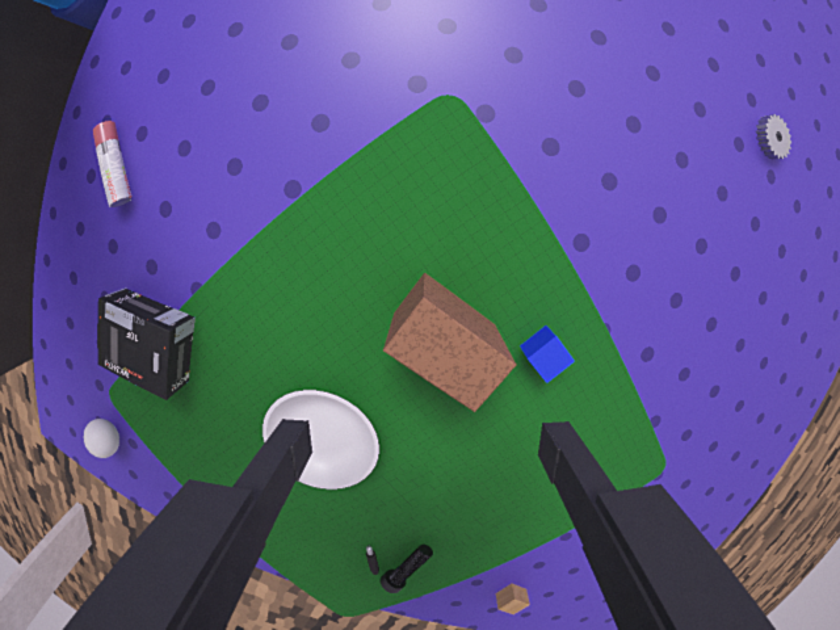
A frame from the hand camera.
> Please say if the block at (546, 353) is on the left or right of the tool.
Right.
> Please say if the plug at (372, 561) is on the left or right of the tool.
Left.
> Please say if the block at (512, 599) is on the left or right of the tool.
Right.
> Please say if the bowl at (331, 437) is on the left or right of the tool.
Left.
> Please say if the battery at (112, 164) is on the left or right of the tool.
Left.
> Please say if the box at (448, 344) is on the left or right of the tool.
Right.
